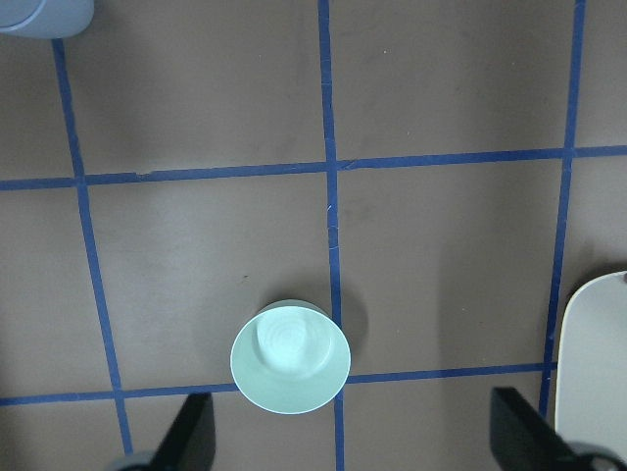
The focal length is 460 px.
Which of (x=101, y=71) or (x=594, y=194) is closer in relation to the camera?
(x=101, y=71)

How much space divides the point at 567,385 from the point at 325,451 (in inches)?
11.29

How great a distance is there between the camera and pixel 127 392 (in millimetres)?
504

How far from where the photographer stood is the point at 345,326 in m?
0.493

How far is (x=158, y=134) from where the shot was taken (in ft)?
1.425

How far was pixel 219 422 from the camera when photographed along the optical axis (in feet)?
1.700

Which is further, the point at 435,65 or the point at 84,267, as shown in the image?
the point at 84,267

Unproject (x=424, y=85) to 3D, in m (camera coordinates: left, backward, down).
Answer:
(-0.103, -0.431, -0.141)

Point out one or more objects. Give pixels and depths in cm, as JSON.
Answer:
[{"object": "mint-green bowl", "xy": [290, 355], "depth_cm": 49.7}]

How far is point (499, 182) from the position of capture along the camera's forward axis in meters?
0.457

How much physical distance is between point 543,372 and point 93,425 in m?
0.513

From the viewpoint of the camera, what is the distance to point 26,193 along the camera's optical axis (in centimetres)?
44.4

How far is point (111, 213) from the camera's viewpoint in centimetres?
45.2

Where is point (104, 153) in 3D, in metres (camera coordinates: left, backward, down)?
(0.203, -0.437, -0.079)

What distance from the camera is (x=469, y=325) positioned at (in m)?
0.498

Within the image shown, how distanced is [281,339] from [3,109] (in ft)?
1.148

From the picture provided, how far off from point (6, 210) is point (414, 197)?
40.6cm

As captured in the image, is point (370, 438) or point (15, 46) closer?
point (15, 46)
